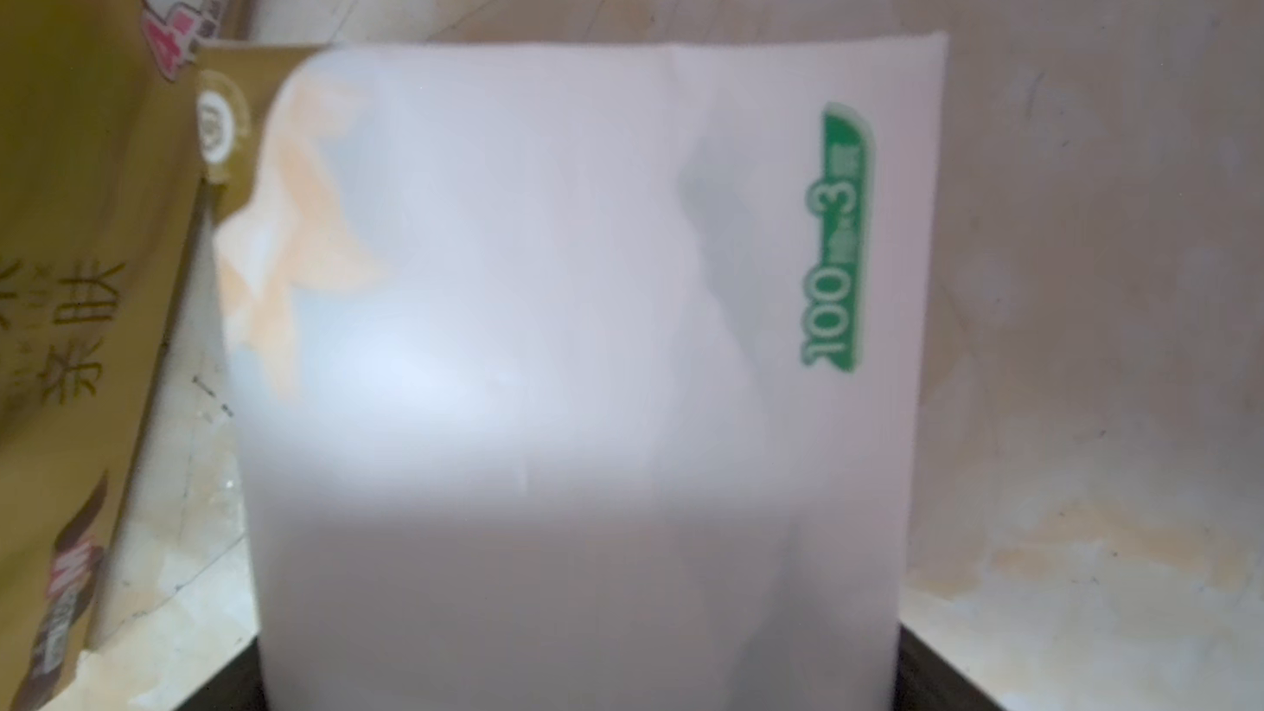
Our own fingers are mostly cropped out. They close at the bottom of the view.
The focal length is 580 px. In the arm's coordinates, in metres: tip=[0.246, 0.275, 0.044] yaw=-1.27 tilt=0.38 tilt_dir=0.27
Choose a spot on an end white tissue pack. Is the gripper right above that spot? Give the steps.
End white tissue pack: at (571, 270)
Going straight down, the gripper lands at: (572, 567)
Error right in the image ~ -0.001 m
Error up in the image ~ 0.061 m
Image right, in the arm's axes = (cos(yaw), sin(yaw)) = (cos(-1.27), sin(-1.27)) = (0.296, -0.955)
Image up, in the arm's axes = (-sin(yaw), cos(yaw)) = (0.955, 0.296)
Move = error right * image right + error up * image up = -0.001 * (0.296, -0.955) + 0.061 * (0.955, 0.296) = (0.058, 0.019) m
New position = tip + move = (0.246, 0.275) + (0.058, 0.019) = (0.304, 0.294) m
Length of the move = sqrt(0.058**2 + 0.019**2) = 0.061 m
Lined up (within 0.02 m)? 0.061 >= 0.02, so no
